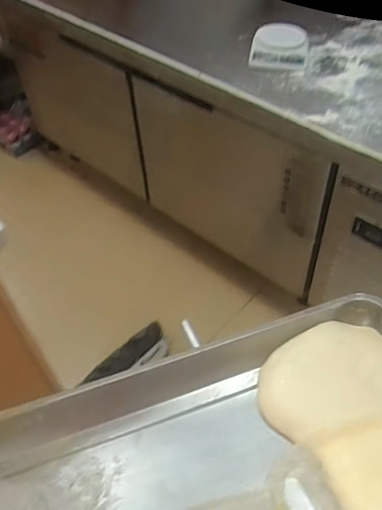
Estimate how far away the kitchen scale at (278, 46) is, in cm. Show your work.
Opposite edges: (250, 46), (308, 46)
Real size ≈ 15.9 cm
Size in pixels = 308 - 250 = 58 px
Focal length ≈ 470 px
Distance from the camera = focal length · real size / size in pixels = 470 · 15.9 / 58 = 128.8 cm
